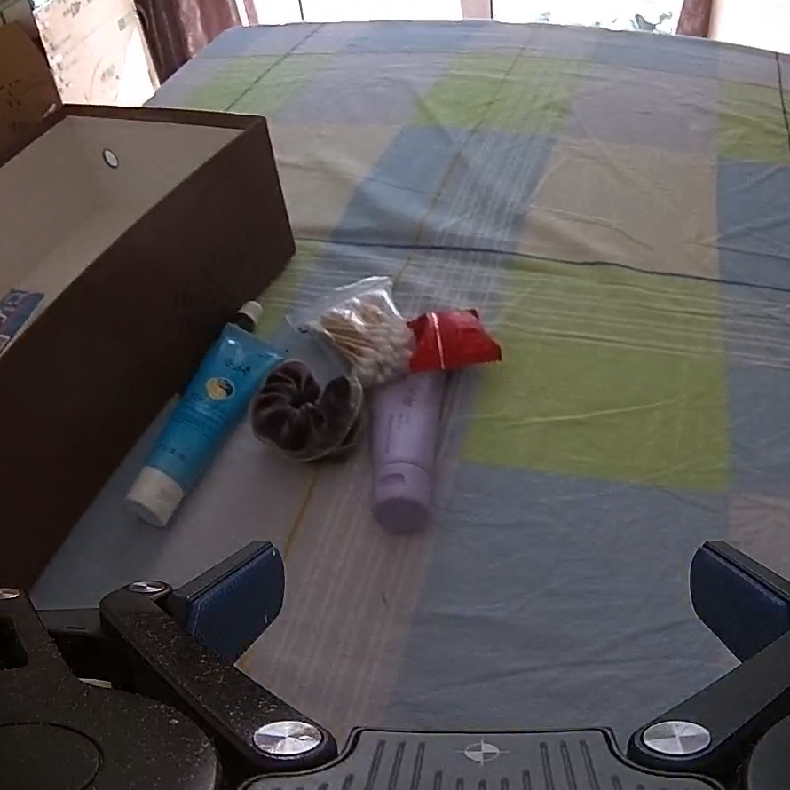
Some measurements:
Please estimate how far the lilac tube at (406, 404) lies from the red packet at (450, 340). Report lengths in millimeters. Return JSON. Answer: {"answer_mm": 45}
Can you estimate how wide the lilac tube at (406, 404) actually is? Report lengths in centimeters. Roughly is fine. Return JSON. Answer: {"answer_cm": 3}
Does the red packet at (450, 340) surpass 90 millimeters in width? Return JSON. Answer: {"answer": false}
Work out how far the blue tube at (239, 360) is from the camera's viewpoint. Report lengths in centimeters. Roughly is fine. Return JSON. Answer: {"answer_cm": 40}
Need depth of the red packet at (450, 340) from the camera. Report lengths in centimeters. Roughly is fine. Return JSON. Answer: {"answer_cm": 38}
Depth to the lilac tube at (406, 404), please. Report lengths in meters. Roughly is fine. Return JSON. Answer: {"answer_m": 0.37}
